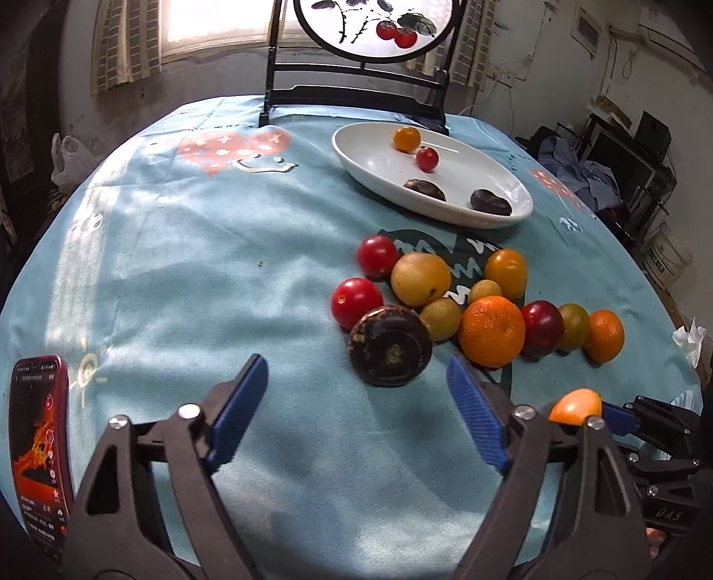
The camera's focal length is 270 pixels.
[INFO] camera range to the spot at <564, 201>: 37.7 cm
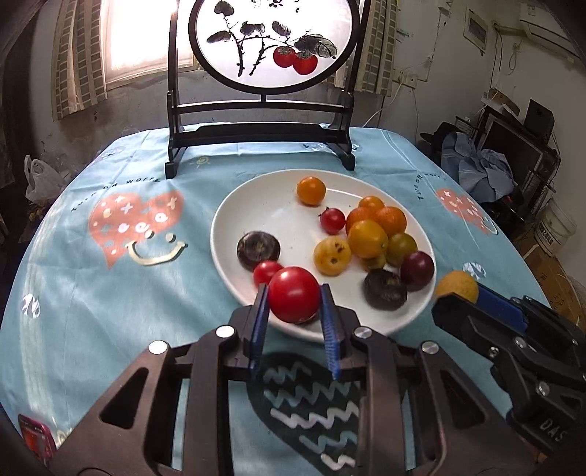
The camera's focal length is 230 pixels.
[INFO] camera range to the spot at <296, 284>: 11.0 cm
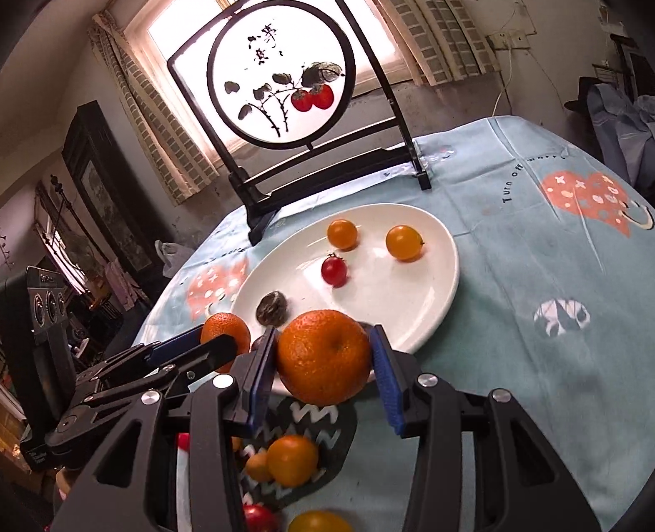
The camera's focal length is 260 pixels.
[INFO] camera range to the spot at <365, 480>: 12.6 cm
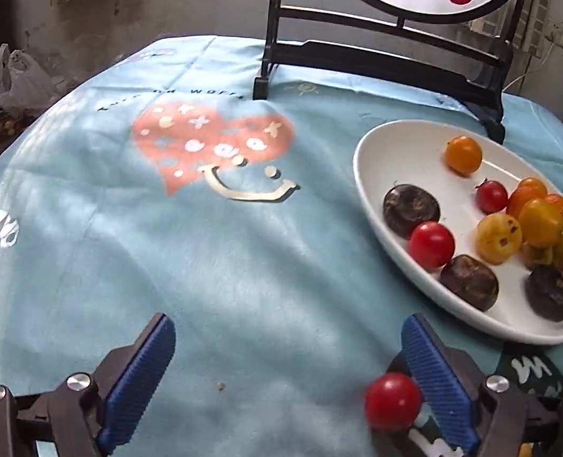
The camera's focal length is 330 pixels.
[INFO] camera range to the spot at <297, 289>: 19.3 cm
